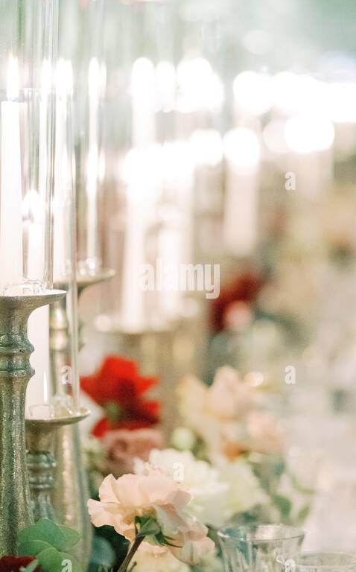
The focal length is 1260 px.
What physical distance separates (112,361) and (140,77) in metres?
0.82

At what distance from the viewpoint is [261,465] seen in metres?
1.95

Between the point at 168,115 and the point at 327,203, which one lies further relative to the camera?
the point at 327,203

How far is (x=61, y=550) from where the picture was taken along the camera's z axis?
4.08 feet

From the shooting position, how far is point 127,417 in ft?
6.21

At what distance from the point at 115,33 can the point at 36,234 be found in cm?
123

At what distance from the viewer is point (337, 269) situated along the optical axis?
6631 millimetres

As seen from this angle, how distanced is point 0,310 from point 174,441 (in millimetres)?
770

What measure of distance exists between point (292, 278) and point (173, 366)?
3.61 m

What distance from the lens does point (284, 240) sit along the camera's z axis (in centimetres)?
754

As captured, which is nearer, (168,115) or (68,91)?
(68,91)

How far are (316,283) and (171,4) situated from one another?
3.71 m

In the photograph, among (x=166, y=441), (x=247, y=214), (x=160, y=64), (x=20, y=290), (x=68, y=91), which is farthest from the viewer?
(x=247, y=214)

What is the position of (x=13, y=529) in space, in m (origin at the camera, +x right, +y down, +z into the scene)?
(-0.17, 0.25, 1.28)

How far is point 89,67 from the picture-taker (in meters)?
1.74

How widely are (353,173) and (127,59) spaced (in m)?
6.97

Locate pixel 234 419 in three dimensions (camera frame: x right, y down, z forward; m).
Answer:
(0.09, 0.22, 2.02)

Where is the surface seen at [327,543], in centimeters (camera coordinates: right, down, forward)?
(25, 43, 208)

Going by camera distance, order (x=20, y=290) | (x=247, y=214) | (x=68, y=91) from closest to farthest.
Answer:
1. (x=20, y=290)
2. (x=68, y=91)
3. (x=247, y=214)

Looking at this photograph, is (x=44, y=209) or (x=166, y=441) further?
(x=166, y=441)

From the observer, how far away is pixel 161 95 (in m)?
2.76

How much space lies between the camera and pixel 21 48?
4.43ft

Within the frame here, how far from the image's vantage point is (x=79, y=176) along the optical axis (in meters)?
1.74
